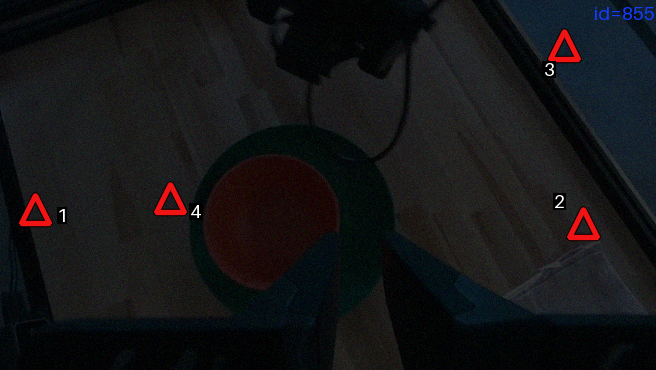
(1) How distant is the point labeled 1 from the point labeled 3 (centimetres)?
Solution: 194.5 centimeters
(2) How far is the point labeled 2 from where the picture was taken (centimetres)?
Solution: 46.0 centimeters
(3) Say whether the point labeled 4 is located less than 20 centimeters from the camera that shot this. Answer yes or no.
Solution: No
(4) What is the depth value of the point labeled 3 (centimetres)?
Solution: 155.2 centimeters
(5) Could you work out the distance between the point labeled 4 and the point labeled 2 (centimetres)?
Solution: 56.1 centimeters
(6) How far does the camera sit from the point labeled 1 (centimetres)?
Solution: 46.9 centimeters
